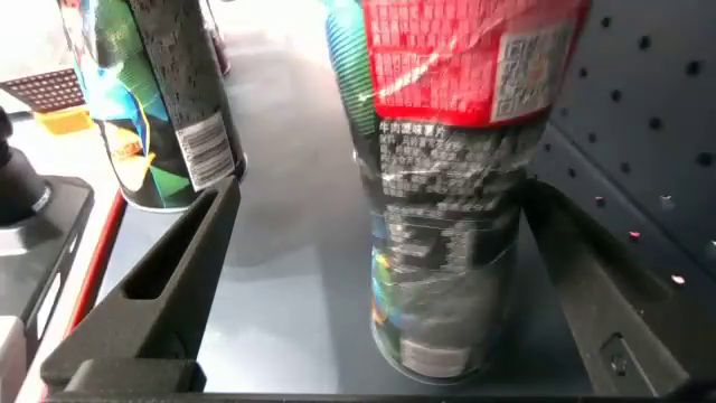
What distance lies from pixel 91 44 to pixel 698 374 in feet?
0.64

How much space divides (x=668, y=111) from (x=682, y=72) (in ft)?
0.06

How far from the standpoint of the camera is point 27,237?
420 millimetres

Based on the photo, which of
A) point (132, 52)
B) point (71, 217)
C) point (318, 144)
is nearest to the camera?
point (132, 52)

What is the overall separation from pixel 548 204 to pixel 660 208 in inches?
4.33

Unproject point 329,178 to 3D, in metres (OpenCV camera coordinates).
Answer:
(-0.022, -0.017, 0.293)

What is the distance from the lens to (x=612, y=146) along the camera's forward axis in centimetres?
19.4

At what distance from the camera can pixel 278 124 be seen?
0.35m

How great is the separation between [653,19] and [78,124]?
81.5 centimetres

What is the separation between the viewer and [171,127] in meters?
0.16

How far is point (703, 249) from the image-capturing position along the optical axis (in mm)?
152

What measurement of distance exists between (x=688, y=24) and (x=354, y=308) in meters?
0.21

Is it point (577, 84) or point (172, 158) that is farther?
point (577, 84)

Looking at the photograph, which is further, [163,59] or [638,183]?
[638,183]

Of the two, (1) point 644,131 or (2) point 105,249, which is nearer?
(1) point 644,131

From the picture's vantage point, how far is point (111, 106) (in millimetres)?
150

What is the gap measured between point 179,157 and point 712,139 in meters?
0.23

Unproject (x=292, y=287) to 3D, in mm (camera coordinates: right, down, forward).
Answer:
(-41, 55, 230)

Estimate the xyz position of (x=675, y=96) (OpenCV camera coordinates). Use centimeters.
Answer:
(13.9, -4.5, 15.8)

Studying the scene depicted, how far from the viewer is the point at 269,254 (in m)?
0.25

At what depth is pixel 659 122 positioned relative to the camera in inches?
6.70

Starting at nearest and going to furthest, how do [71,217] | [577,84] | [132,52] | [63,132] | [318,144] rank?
[132,52], [577,84], [318,144], [71,217], [63,132]

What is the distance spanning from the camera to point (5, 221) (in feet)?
1.37
